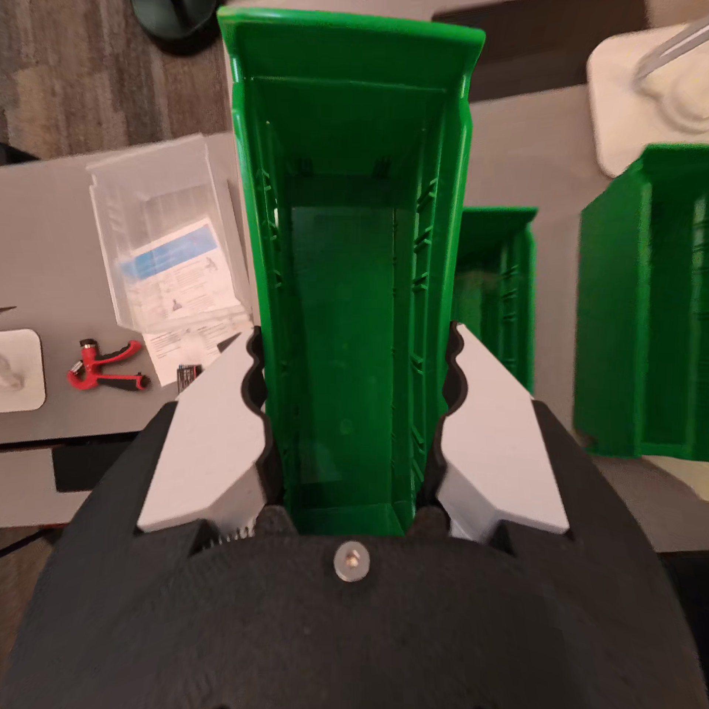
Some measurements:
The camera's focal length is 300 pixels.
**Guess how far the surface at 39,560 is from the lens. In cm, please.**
Around 136.4 cm.

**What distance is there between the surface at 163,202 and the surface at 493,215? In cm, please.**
roughly 63.4 cm

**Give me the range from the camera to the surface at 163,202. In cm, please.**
The camera is 60.0 cm from the surface at 163,202.

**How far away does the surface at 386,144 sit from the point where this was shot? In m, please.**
The camera is 0.179 m from the surface at 386,144.

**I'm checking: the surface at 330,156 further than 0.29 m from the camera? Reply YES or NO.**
NO

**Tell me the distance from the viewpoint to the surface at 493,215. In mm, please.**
I'd estimate 277 mm.

